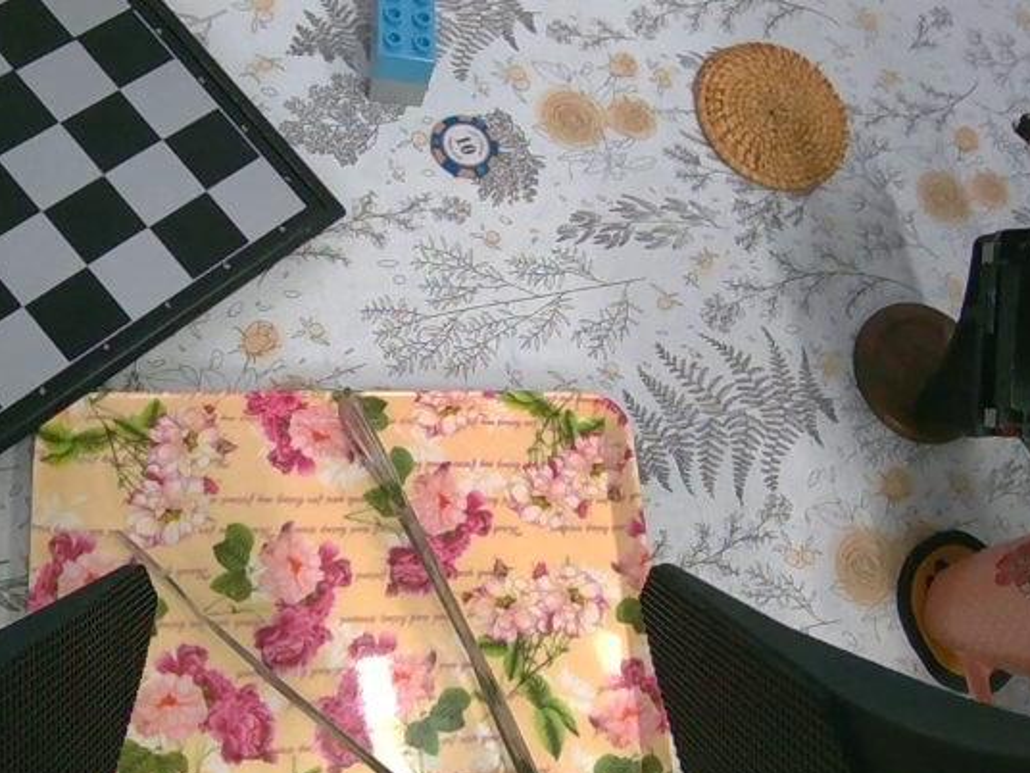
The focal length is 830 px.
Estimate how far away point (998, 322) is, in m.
0.39
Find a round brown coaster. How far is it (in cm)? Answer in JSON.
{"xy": [767, 100], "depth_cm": 52.9}
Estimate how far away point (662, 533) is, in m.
0.45
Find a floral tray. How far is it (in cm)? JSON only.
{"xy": [220, 475], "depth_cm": 40.1}
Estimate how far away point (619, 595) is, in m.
0.43
